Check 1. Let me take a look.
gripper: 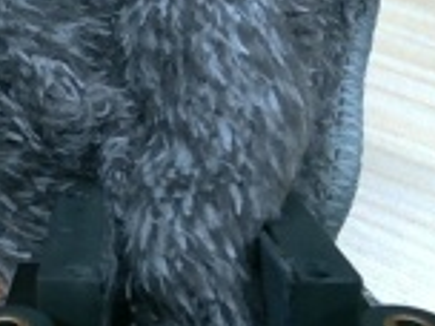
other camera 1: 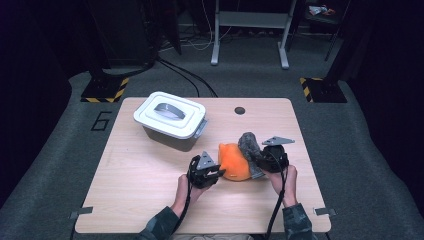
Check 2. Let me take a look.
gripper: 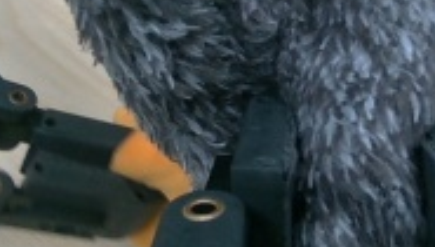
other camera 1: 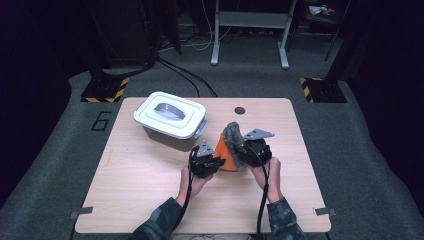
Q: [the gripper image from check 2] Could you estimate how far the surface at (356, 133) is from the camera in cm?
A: 7.5cm
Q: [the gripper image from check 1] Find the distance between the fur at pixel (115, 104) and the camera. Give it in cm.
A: 9.7cm
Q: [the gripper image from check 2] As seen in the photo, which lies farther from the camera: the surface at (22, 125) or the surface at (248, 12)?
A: The surface at (22, 125)
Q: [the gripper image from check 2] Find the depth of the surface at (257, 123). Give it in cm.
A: 8.3cm
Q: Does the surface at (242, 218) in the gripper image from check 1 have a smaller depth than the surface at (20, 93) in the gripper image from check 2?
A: Yes
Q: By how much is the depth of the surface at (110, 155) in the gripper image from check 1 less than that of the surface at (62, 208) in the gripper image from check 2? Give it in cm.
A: 5.3cm
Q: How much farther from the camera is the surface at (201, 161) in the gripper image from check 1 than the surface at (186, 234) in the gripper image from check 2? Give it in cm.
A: 2.2cm
